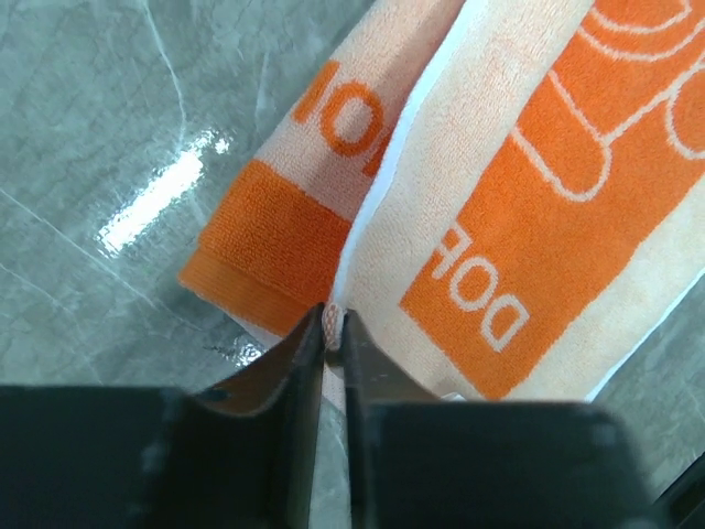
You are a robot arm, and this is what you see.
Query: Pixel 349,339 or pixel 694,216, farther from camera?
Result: Pixel 694,216.
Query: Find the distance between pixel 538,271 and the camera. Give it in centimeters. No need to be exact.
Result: 21 cm.
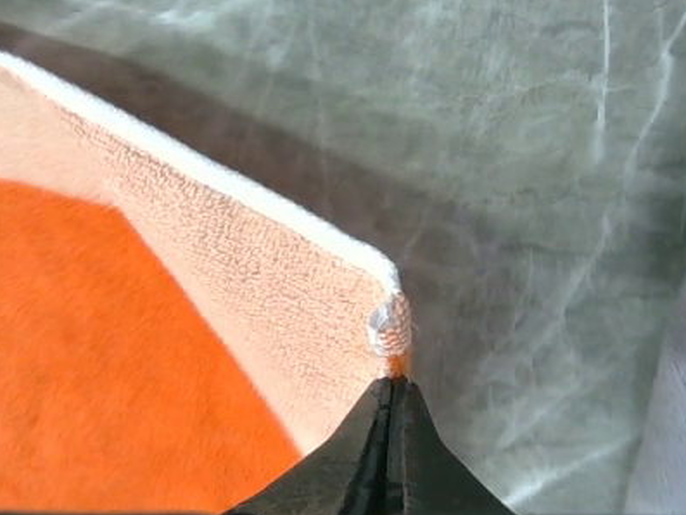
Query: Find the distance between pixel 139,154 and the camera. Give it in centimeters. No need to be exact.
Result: 19 cm.
